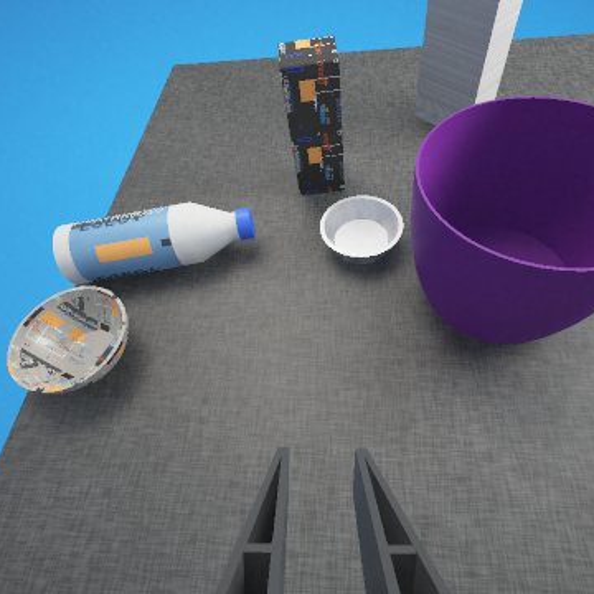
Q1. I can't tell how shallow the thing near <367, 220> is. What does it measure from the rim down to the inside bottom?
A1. 2.0 centimeters

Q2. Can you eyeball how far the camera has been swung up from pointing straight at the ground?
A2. 34°

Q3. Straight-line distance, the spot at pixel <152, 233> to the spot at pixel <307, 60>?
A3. 20.1 centimeters

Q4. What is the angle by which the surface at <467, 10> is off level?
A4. 90°

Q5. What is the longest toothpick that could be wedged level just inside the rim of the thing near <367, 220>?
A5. 7.1 centimeters

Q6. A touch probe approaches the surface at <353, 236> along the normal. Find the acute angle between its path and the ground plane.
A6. 90°

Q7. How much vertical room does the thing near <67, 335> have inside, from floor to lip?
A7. 3.6 centimeters

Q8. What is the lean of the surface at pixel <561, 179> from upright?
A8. 7°

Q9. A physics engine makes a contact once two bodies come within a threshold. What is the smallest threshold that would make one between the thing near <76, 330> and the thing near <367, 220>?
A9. 18.7 centimeters

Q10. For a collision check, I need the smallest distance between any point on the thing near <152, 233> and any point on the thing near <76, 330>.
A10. 2.1 centimeters

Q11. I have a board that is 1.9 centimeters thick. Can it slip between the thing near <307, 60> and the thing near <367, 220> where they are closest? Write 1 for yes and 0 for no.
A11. 1

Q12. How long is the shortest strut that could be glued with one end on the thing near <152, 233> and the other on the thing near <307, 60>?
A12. 6.6 centimeters

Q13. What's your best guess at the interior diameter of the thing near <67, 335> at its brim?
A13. 9.3 centimeters

